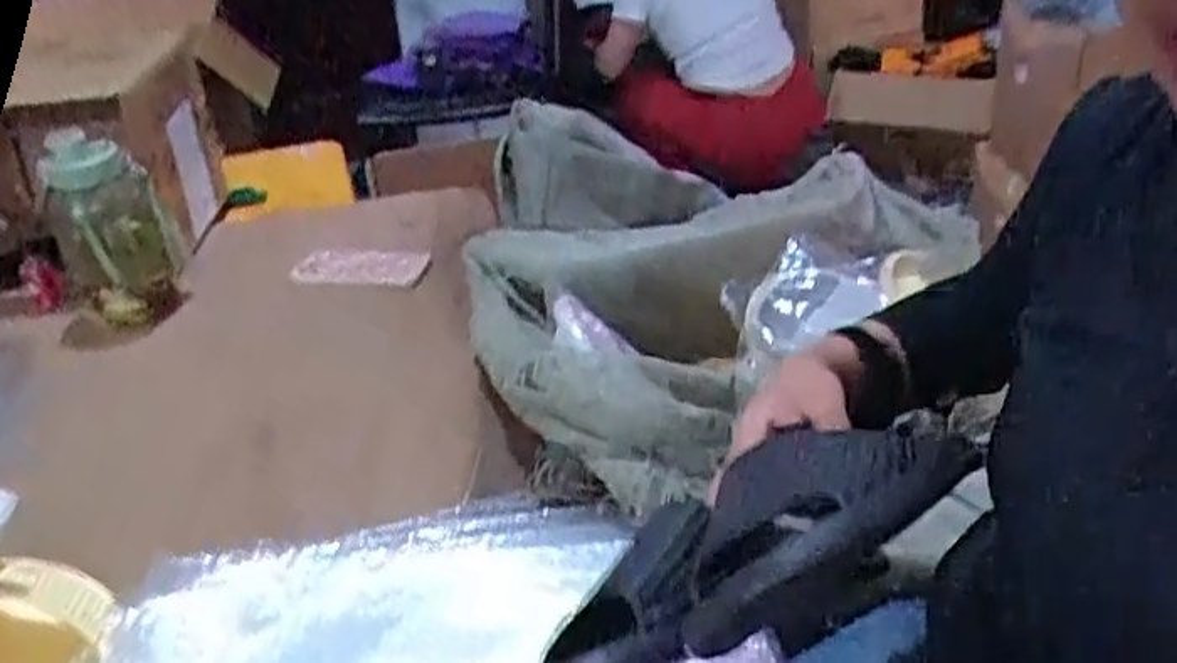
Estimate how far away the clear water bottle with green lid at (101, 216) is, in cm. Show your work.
Endpoints: (71, 129), (150, 323)
Physical size ≈ 23.1 cm
Apparent size = √((150 − 71)² + (323 − 129)²) = 209 px
Focal length ≈ 1030 px
Distance = focal length × physical size ÷ apparent size = 1030 × 23.1 ÷ 209 = 113.8 cm
